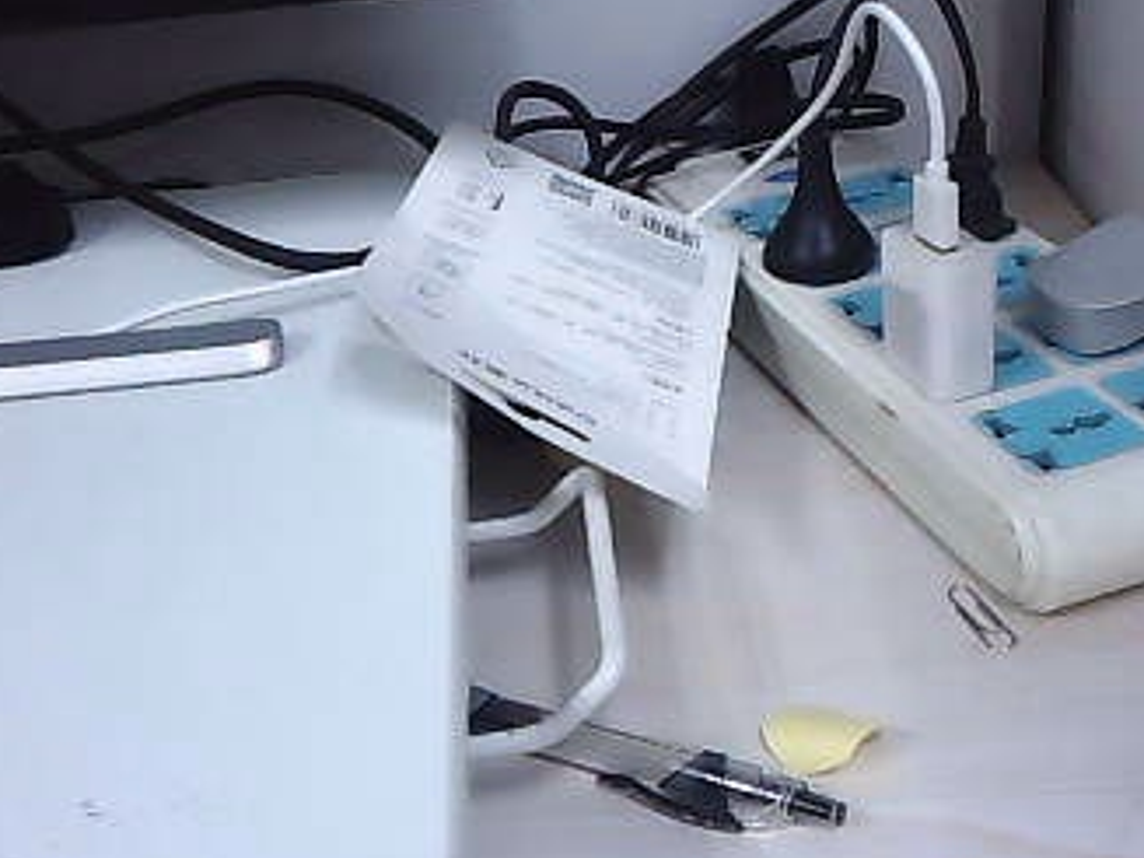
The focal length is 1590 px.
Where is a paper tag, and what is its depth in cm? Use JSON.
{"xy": [561, 309], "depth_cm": 44.9}
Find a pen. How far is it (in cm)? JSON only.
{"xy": [680, 782], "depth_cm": 35.8}
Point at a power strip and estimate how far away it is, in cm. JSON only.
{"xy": [1047, 390], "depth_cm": 43.0}
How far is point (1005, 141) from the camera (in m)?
0.653
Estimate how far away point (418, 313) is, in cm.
41.8
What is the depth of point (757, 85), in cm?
61.4
